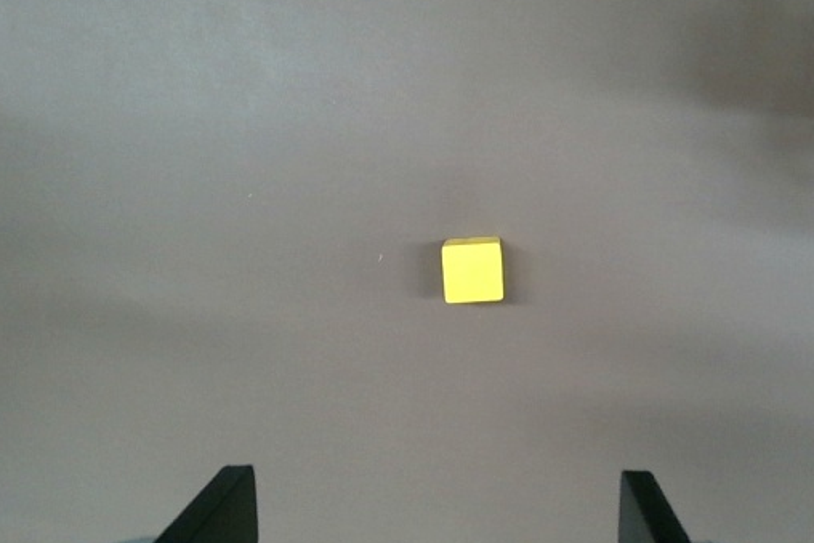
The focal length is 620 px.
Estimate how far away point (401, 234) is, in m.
0.568
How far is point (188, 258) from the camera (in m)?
0.575
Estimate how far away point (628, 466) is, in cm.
59.3
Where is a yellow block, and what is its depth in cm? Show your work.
Location: (471, 261)
Edges: (470, 237), (474, 301)
Size in pixels = sqrt((474 - 470)**2 + (301 - 237)**2) = 64 px
Real size ~ 5.4 cm
Depth = focal length * real size / size in pixels = 620 * 5.4 / 64 = 52.3 cm
